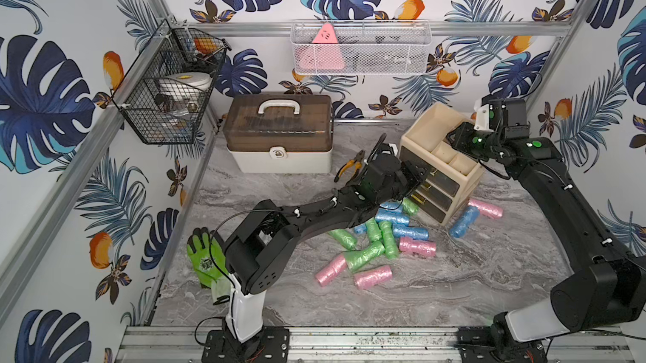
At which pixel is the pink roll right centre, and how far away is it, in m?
(424, 249), 0.887 m
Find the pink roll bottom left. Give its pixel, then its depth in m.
(339, 262), 0.874 m
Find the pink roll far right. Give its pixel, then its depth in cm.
(489, 210), 96.7 cm
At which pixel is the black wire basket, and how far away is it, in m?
(167, 93), 0.821 m
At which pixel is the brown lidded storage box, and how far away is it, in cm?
(261, 136), 97.5 cm
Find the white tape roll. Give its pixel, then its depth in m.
(188, 83), 0.820 m
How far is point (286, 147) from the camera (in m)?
0.96
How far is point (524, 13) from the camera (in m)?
0.95
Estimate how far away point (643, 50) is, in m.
0.73
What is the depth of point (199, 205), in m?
1.01
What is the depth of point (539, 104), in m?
1.13
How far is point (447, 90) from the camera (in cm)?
117.9
